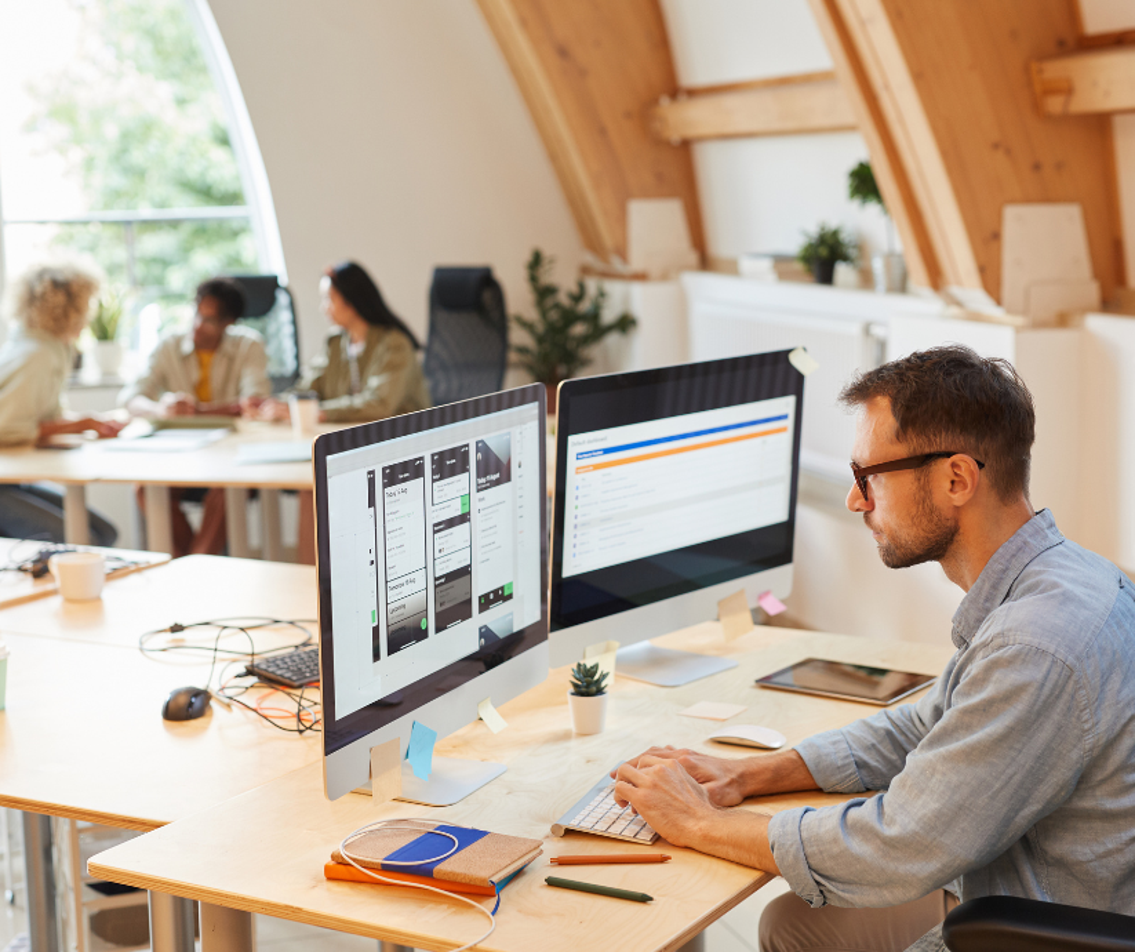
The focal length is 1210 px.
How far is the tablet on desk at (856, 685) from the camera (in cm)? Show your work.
Edges: (756, 682), (934, 677)
True size parallel to the image plane ≈ 29.6 cm
Size in the image = √((934 - 756)² + (682 - 677)²) = 178 px
Depth = focal length × true size / size in the image = 1210 × 29.6 / 178 = 201.2 cm
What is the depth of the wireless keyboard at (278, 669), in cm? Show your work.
Edges: (246, 671), (318, 651)
True size parallel to the image plane ≈ 12.5 cm
Size in the image = √((318 - 246)² + (671 - 651)²) = 75 px
Depth = focal length × true size / size in the image = 1210 × 12.5 / 75 = 201.7 cm
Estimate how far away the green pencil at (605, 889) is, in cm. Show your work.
Edges: (545, 879), (652, 899)
True size parallel to the image plane ≈ 12.0 cm
Size in the image = √((652 - 545)² + (899 - 879)²) = 109 px
Depth = focal length × true size / size in the image = 1210 × 12.0 / 109 = 133.2 cm
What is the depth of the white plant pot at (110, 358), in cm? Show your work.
Edges: (108, 340), (108, 376)
True size parallel to the image plane ≈ 16.5 cm
Size in the image = 376 - 340 = 36 px
Depth = focal length × true size / size in the image = 1210 × 16.5 / 36 = 554.6 cm
